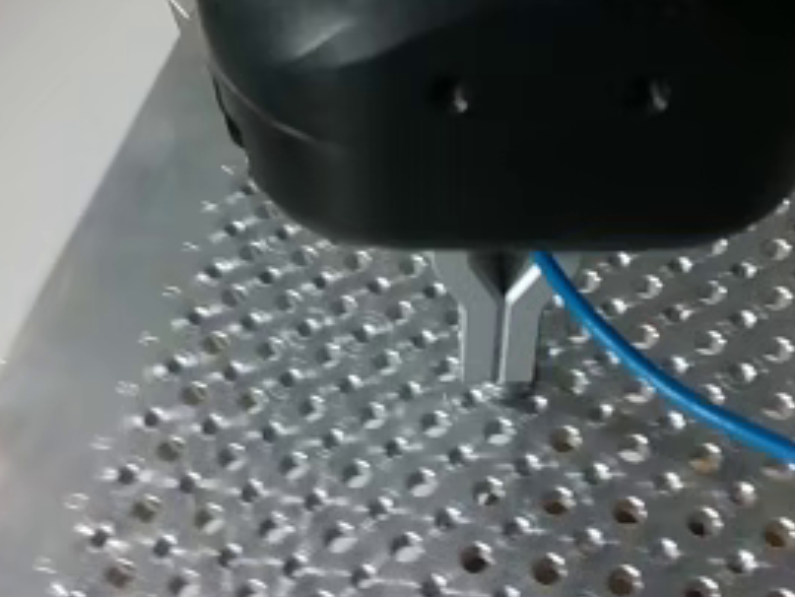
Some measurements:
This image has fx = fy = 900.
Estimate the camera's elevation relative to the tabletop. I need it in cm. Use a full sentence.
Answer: The lens's height over the tabletop is 24.4 centimetres.
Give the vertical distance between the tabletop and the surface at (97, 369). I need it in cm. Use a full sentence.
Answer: Measured up from the tabletop, the surface at (97, 369) is at 0.0 centimetres.
